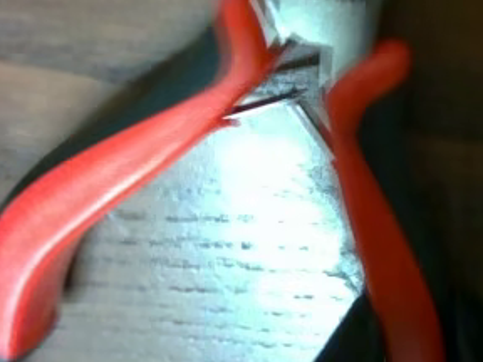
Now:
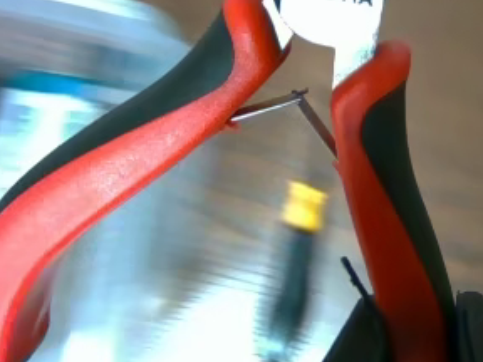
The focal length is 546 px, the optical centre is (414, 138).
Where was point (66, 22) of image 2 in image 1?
out of view
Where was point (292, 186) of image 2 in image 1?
out of view
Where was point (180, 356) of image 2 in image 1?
out of view
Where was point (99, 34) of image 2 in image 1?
out of view
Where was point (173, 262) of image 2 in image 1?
out of view
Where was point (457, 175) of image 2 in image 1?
out of view
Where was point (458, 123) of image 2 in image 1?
out of view
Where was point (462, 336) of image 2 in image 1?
on the gripper
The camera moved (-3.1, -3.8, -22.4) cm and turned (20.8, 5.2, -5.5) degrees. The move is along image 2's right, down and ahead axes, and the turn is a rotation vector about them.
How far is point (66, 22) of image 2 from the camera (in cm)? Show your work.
In image 1: out of view, so can't triangulate
Depth by eye ~ 30.0 cm
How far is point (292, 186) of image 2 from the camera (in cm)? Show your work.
In image 1: out of view, so can't triangulate
Depth by eye ~ 30.1 cm
